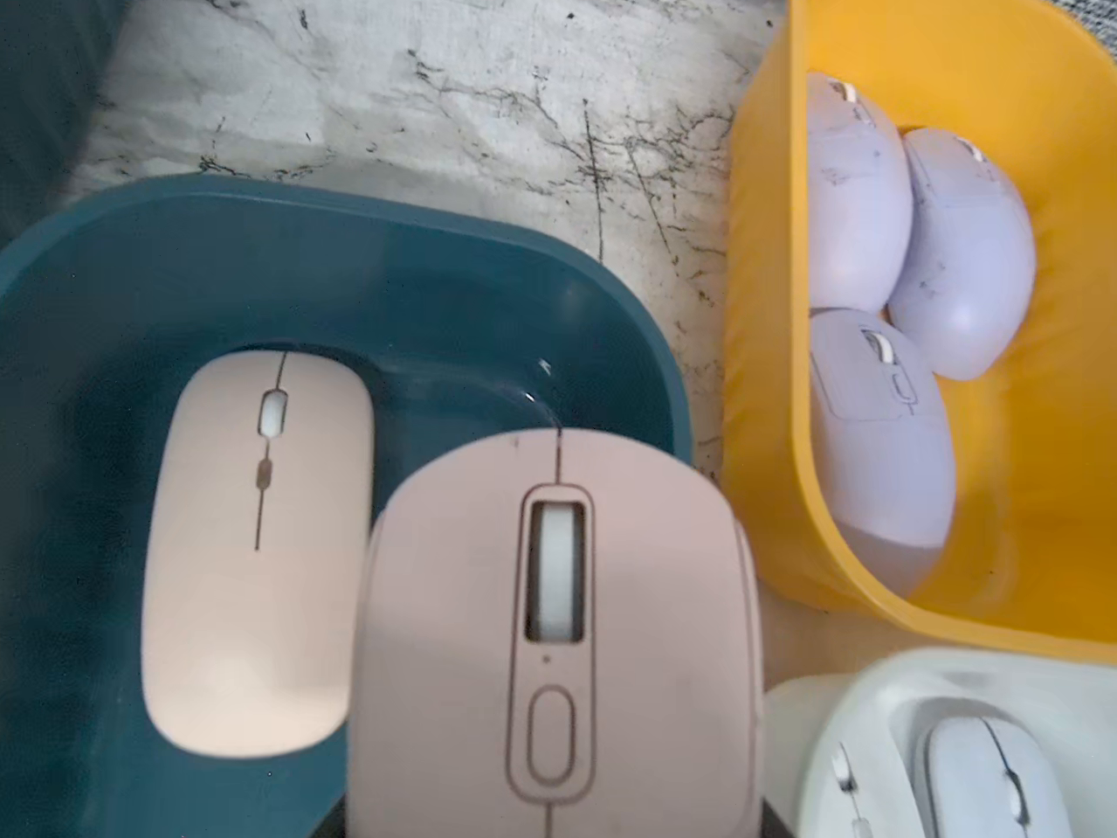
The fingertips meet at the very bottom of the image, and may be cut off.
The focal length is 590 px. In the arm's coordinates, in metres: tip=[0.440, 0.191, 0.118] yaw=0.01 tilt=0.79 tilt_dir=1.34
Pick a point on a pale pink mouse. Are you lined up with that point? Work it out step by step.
Pale pink mouse: at (553, 713)
Where the gripper would land if lowered straight down: (564, 833)
Gap right in the image ≈ -0.009 m
Gap up in the image ≈ 0.018 m
Image right, in the arm's axes = (cos(yaw), sin(yaw)) = (cos(0.01), sin(0.01)) = (1.000, 0.010)
Image up, in the arm's axes = (-sin(yaw), cos(yaw)) = (-0.010, 1.000)
Move = gap right × image right + gap up × image up = -0.009 × (1.000, 0.010) + 0.018 × (-0.010, 1.000) = (-0.009, 0.018) m
Goal = tip + move = (0.440, 0.191) + (-0.009, 0.018) = (0.431, 0.209) m
Length of the move = √((-0.009)² + 0.018²) = 0.02012 m
Lined up (within 0.02 m)? 0.02012 ≥ 0.02, so no
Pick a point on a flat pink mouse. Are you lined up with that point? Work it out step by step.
Flat pink mouse: at (257, 566)
Where the gripper would land if lowered straight down: (564, 833)
Gap right in the image ≈ -0.068 m
Gap up in the image ≈ 0.049 m
Image right, in the arm's axes = (cos(yaw), sin(yaw)) = (cos(0.01), sin(0.01)) = (1.000, 0.010)
Image up, in the arm's axes = (-sin(yaw), cos(yaw)) = (-0.010, 1.000)
Move = gap right × image right + gap up × image up = -0.068 × (1.000, 0.010) + 0.049 × (-0.010, 1.000) = (-0.068, 0.048) m
Goal = tip + move = (0.440, 0.191) + (-0.068, 0.048) = (0.372, 0.239) m
Length of the move = √((-0.068)² + 0.048²) = 0.083 m
Lined up (within 0.02 m)? 0.083 ≥ 0.02, so no
